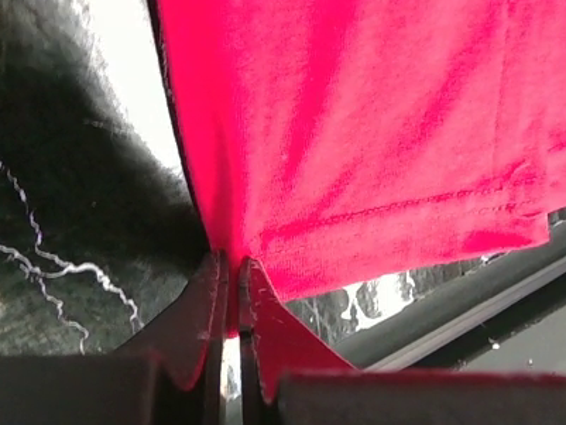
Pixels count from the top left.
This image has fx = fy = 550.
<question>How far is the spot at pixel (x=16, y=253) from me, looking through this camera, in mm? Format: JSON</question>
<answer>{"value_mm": 125}</answer>
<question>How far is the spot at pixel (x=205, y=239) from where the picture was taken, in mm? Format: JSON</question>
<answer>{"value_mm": 147}</answer>
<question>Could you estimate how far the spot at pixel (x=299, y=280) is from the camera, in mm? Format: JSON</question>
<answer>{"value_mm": 158}</answer>
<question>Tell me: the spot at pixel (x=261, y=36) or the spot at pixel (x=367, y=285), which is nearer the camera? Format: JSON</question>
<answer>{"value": "spot at pixel (x=261, y=36)"}</answer>
